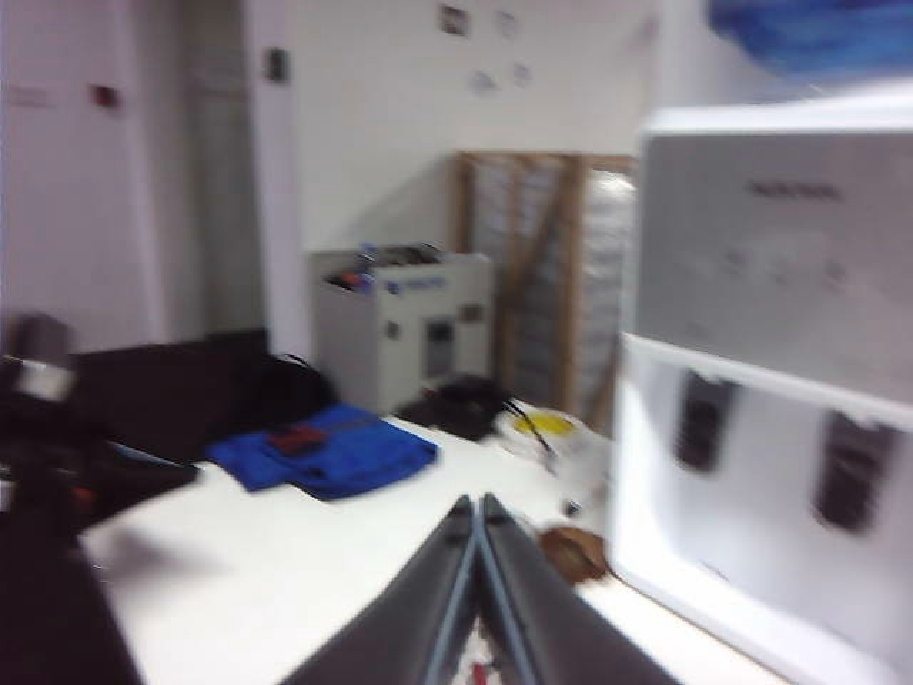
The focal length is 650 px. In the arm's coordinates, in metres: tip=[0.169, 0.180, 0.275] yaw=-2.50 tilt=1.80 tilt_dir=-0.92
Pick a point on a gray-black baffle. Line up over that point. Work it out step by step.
Gray-black baffle: at (852, 468)
Going straight down, the gripper lands: below the picture
Error right in the picture ≈ 0.255 m
Error up in the picture ≈ 0.288 m
Picture right, in the arm's axes = (cos(yaw), sin(yaw)) = (cos(-2.50), sin(-2.50)) = (-0.801, -0.598)
Picture up, in the arm's axes = (-sin(yaw), cos(yaw)) = (0.598, -0.801)
Move = error right · picture right + error up · picture up = 0.255 · (-0.801, -0.598) + 0.288 · (0.598, -0.801) = (-0.032, -0.383) m
New position = tip + move = (0.169, 0.180) + (-0.032, -0.383) = (0.137, -0.203) m
Distance to move = √((-0.032)² + (-0.383)²) = 0.384 m
Lined up to begin with (within 0.02 m)? 0.384 ≥ 0.02, so no
